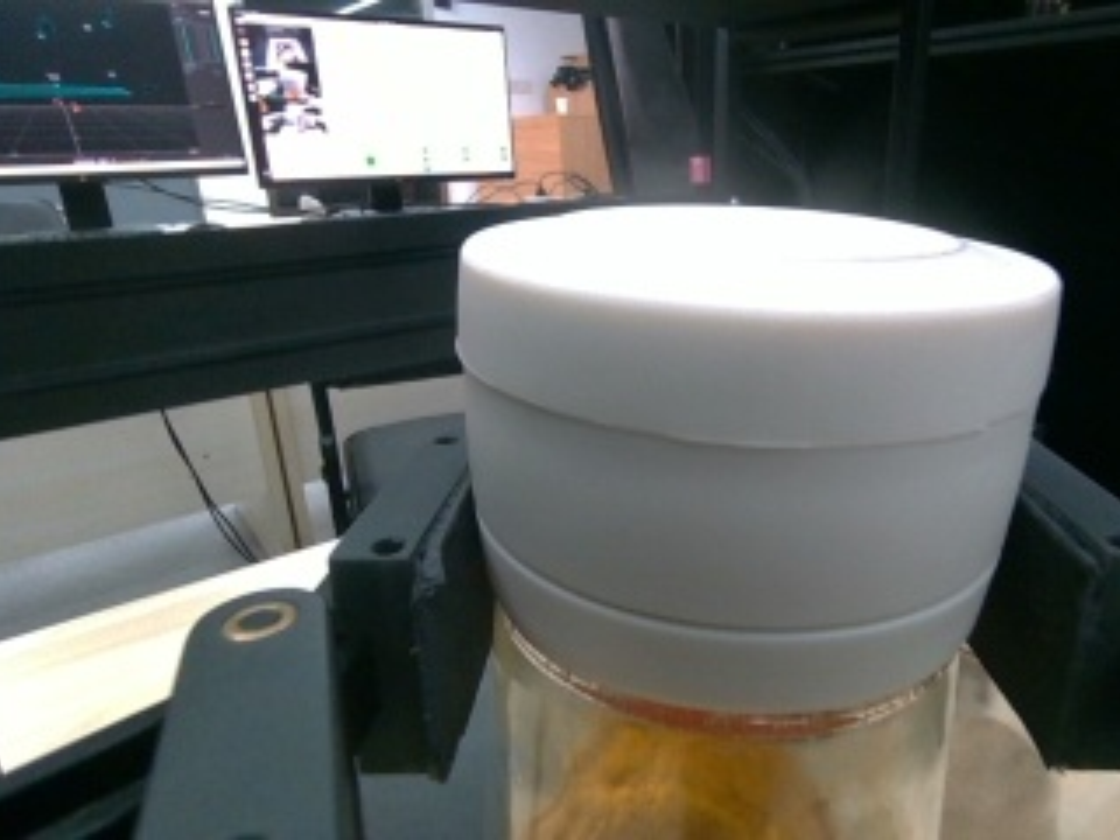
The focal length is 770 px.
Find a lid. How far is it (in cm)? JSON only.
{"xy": [757, 404], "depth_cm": 6.0}
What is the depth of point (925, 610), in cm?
7.1
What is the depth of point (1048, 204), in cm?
115.9
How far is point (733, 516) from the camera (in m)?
0.06
